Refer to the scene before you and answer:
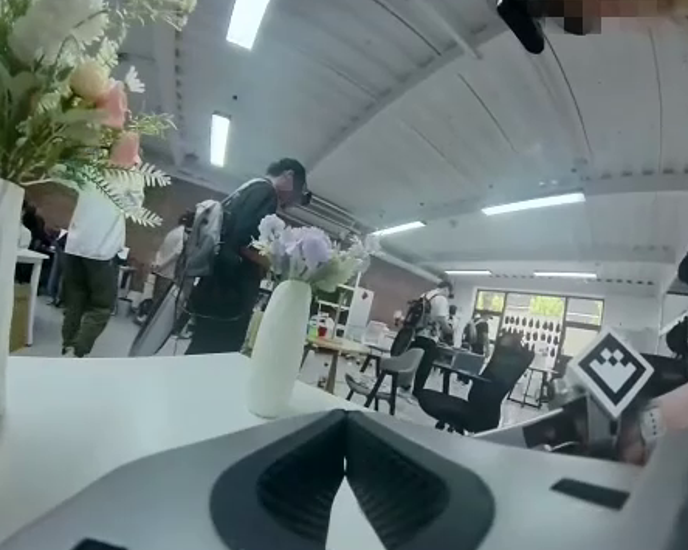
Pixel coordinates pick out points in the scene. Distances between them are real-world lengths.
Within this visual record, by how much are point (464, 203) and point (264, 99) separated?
297.2 centimetres

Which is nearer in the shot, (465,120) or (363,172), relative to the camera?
(465,120)

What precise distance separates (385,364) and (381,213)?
10.478 ft

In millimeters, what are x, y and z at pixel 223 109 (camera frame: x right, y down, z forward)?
(-1411, -2020, 2348)

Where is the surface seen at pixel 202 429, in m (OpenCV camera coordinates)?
(-0.169, 0.181, 0.216)

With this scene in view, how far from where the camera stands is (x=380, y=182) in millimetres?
3365

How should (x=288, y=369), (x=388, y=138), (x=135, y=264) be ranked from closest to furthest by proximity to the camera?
1. (x=288, y=369)
2. (x=388, y=138)
3. (x=135, y=264)

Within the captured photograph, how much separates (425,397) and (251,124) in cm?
349.1

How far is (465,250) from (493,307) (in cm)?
134.0

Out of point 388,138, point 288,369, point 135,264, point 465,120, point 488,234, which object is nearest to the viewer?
point 288,369

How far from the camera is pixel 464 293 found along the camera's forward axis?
469.7 centimetres

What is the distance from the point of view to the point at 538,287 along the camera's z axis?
4.09 m

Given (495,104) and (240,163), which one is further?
(240,163)

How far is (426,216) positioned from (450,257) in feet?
4.80

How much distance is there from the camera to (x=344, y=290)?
4.60 m

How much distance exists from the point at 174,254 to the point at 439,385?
13.127 ft

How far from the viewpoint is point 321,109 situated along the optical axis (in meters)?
2.24

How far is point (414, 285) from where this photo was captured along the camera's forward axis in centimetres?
464.8

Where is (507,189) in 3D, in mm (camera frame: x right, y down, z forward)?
(2095, -1139, 2626)

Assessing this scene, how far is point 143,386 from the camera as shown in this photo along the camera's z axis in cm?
25.3

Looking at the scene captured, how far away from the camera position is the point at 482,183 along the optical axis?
2.71 meters

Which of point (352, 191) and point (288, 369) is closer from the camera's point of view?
point (288, 369)

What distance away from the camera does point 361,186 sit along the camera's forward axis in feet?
11.82
